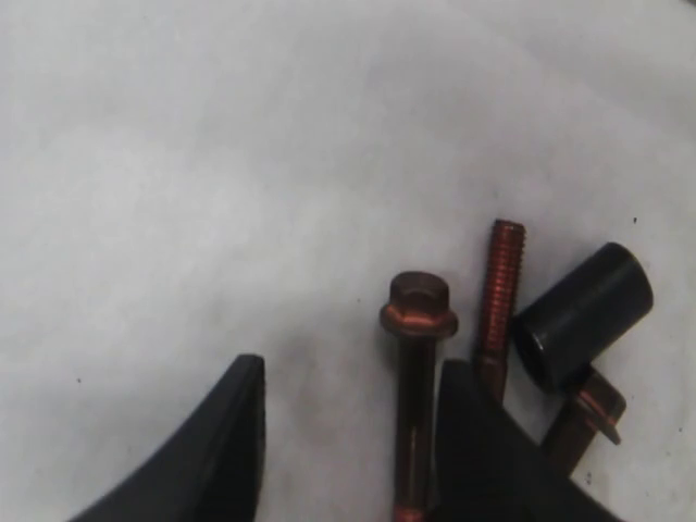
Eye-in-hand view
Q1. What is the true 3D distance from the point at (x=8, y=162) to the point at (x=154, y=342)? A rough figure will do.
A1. 51 millimeters

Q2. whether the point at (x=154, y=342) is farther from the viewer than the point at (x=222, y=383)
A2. yes

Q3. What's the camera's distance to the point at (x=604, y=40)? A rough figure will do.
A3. 132 millimeters

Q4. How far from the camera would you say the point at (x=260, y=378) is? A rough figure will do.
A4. 106 millimeters

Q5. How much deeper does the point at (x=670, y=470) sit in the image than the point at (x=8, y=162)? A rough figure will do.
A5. 27 millimeters

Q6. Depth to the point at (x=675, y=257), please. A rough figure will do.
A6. 142 millimeters

